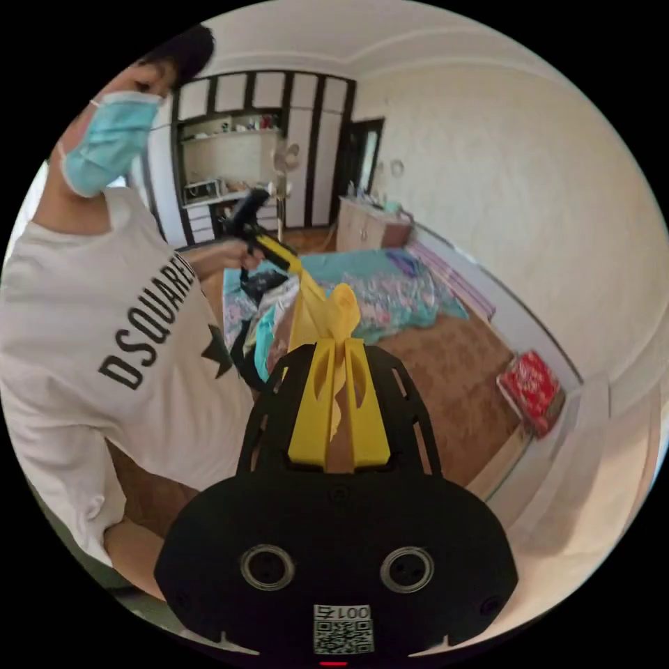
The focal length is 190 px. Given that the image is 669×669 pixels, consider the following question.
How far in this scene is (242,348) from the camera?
1.09 metres

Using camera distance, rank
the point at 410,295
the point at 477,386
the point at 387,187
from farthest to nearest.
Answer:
the point at 387,187, the point at 410,295, the point at 477,386

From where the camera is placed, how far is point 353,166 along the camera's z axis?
2.77 m

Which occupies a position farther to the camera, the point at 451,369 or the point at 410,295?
the point at 410,295

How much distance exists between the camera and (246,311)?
51.10 inches

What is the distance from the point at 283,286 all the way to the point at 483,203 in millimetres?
2017

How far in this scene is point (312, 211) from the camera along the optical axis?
3.42 metres

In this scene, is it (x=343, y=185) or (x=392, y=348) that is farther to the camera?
(x=343, y=185)

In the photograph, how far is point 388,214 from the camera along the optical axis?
2.30 metres

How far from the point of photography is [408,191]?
2.06 m

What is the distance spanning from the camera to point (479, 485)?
0.72 metres

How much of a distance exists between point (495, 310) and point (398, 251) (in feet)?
4.38

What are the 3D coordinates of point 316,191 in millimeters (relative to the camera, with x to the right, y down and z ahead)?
(-373, -2864, 3142)

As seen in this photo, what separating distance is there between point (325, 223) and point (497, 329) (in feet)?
12.12

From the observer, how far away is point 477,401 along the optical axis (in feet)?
3.45

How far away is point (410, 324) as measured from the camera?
1.43 meters

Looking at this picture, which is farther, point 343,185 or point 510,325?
point 343,185

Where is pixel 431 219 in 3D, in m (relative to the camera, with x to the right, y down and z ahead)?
(1.152, -1.445, 1.915)

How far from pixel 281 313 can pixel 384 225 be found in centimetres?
181.3

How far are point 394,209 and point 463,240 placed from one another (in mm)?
1147

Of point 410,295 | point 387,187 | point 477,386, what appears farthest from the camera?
point 387,187

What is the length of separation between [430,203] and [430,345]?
1.82 meters

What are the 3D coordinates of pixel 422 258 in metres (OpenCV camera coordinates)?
(1.080, -1.003, 2.166)
